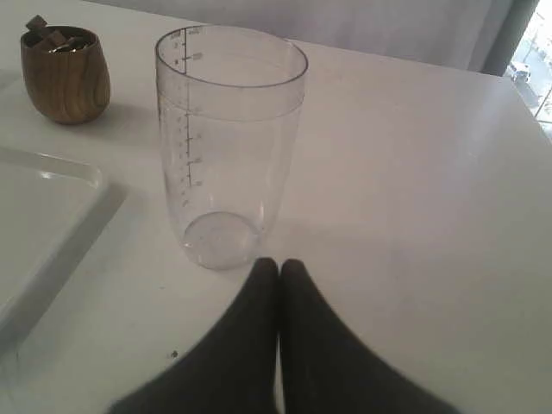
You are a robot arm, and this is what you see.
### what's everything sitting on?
The things are on a plain, pale tabletop.

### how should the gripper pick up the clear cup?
Grip the rim gently, don't squeeze

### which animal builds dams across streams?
The beaver

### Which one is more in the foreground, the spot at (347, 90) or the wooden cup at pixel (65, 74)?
wooden cup at pixel (65, 74)

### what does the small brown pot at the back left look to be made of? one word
Wood

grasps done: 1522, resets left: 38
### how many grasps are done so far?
1522 grasps

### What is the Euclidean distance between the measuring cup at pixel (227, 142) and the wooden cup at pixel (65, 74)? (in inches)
9.4

